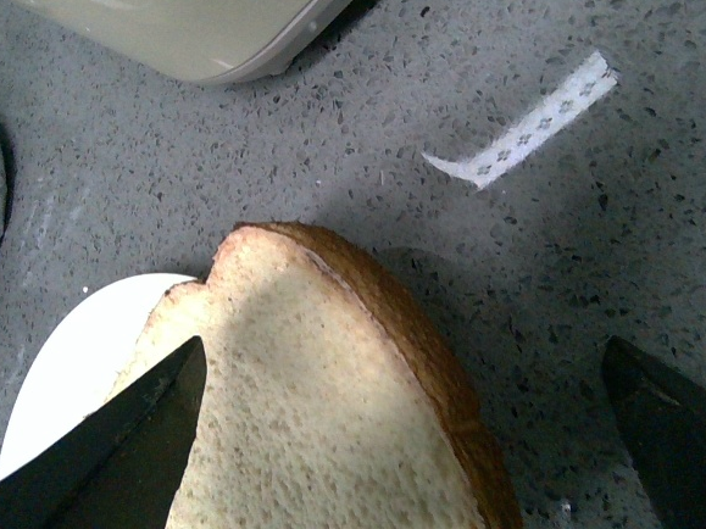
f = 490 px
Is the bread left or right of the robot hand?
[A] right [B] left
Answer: [B] left
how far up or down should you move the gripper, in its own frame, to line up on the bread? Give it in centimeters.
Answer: 0.8 cm down.
